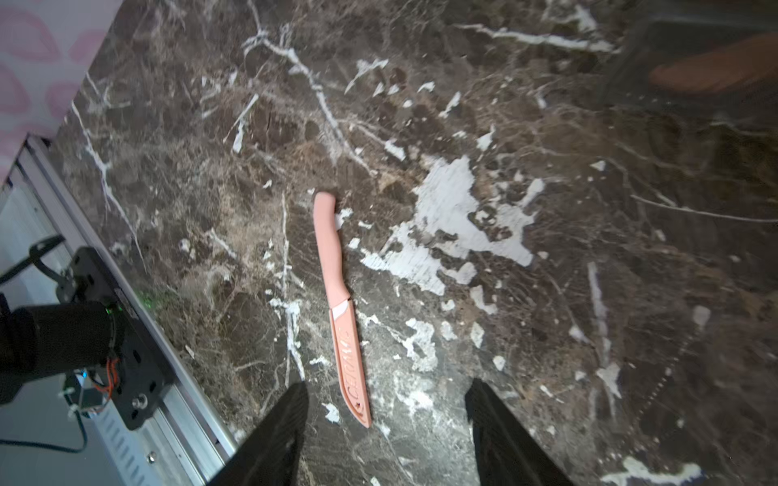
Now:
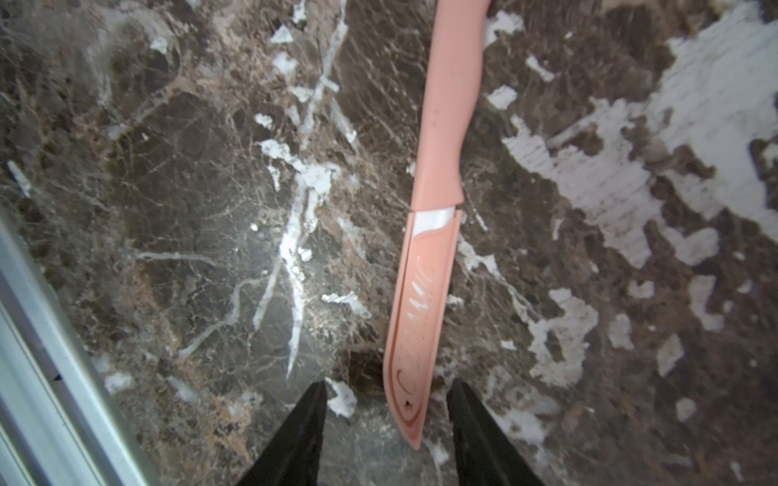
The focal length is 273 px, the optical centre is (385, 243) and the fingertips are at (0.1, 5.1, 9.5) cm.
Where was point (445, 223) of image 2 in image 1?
[346, 308]
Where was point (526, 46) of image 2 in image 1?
[356, 218]
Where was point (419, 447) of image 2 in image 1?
[370, 426]
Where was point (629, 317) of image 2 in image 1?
[448, 322]
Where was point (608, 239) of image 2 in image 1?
[422, 286]
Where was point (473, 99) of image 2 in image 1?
[338, 250]
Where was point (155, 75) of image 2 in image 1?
[227, 290]
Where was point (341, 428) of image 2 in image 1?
[335, 429]
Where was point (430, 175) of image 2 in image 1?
[331, 289]
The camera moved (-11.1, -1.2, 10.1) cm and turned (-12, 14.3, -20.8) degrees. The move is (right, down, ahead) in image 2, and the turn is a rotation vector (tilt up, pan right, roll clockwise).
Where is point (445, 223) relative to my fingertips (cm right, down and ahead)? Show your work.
Same point in image 1: (346, 308)
Lens distortion: small
With the camera's turn undone = (346, 308) rotated by (12, -14.3, 20.8) degrees = (263, 222)
Shift in x = 263 - 445 = -182 px
Pixels from centre = 263 - 385 = -122 px
Depth = (focal length * move right - pixels from centre * move ahead) / shift = (273 * (-11.1) - (-122) * 10.1) / (-182) = (-3030.3 - (-1232.2)) / (-182) = -1798.1 / (-182) = 9.9 cm
Right of the camera = (x - centre x) * depth / focal length = (445 - 385) * 9.9 / 273 = 2.2 cm
Down from the camera = (y - centre y) * depth / focal length = (223 - 243) * 9.9 / 273 = -0.7 cm
From the fingertips = (right, down, depth) - fingertips = (2.2, -0.7, 9.9) - (0.1, 5.1, 9.5) = (2.1, -5.8, 0.4) cm
Between the fingers? no
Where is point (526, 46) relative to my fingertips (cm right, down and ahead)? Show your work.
Same point in image 1: (356, 218)
Lens distortion: small
With the camera's turn undone = (356, 218) rotated by (12, -14.3, 20.8) degrees = (305, 133)
Shift in x = 305 - 526 = -221 px
Pixels from centre = 305 - 385 = -80 px
Depth = (focal length * move right - pixels from centre * move ahead) / shift = (273 * (-11.1) - (-80) * 10.1) / (-221) = (-3030.3 - (-808)) / (-221) = -2222.3 / (-221) = 10.1 cm
Right of the camera: about 5.3 cm
Down from the camera: about -6.9 cm
From the fingertips = (right, down, depth) - fingertips = (5.3, -6.9, 10.1) - (0.1, 5.1, 9.5) = (5.2, -12.0, 0.6) cm
Between the fingers? no
